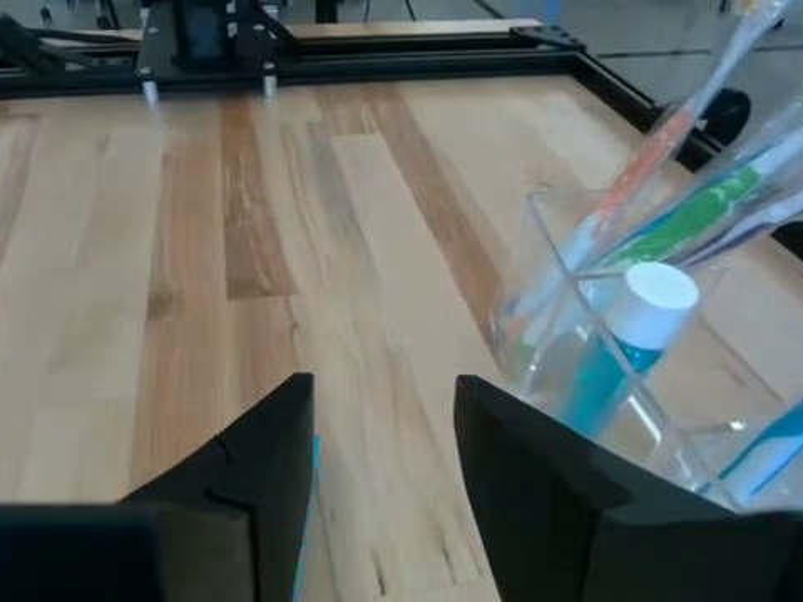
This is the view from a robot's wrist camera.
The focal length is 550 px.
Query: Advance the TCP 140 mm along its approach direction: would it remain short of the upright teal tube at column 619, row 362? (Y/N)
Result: N
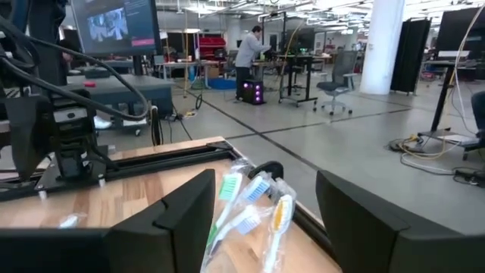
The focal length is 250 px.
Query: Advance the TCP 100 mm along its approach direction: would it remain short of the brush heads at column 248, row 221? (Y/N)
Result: N
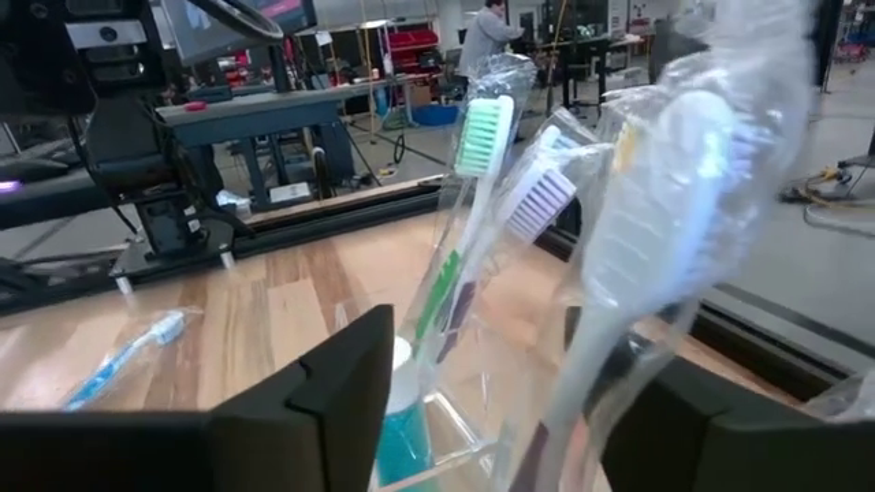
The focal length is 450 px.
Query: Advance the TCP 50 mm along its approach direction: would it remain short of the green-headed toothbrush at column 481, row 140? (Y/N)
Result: Y
